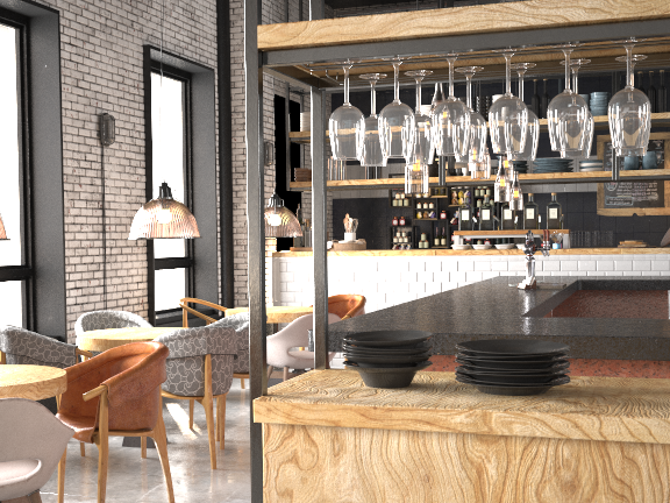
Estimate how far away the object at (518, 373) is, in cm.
281.6
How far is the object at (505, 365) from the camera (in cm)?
281.4
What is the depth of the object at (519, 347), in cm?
281.4
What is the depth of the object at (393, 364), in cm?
295.5
